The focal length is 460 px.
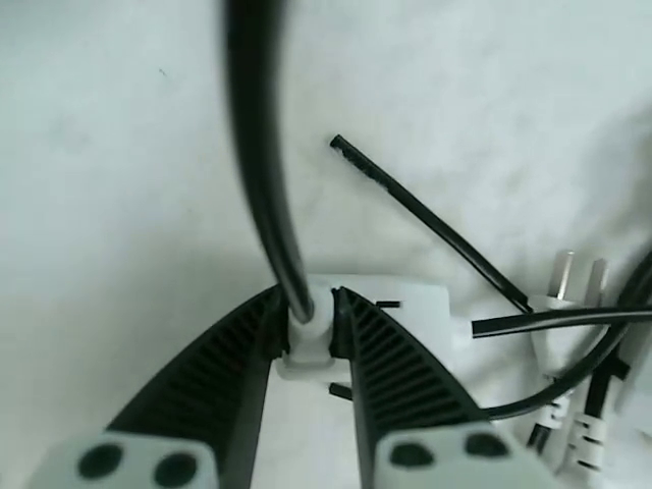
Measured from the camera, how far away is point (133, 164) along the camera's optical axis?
0.453ft

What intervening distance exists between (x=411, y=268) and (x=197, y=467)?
88 mm

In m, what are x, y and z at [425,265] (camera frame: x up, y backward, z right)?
(-0.009, -0.142, 0.032)

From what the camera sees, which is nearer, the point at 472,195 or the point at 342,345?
the point at 342,345

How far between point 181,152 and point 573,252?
0.12m

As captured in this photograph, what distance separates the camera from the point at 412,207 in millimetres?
140

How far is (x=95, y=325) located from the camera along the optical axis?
0.450 feet

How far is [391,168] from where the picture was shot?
0.14m

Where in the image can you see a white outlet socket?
[402, 307]

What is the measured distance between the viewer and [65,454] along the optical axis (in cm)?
7.3

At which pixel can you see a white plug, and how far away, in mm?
[307, 345], 125 mm

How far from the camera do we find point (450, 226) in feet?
0.47

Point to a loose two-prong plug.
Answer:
(558, 304)

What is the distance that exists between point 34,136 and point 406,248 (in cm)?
11.6

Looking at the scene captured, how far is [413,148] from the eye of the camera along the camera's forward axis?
0.466 ft

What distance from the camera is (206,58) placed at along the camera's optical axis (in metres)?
0.14

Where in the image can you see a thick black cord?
[260,153]

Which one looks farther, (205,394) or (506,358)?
(506,358)

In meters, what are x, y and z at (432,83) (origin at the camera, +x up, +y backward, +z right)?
(0.047, -0.142, 0.034)

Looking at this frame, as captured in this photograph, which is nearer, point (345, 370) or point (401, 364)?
point (401, 364)

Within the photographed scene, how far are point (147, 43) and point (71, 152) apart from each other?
0.04 m
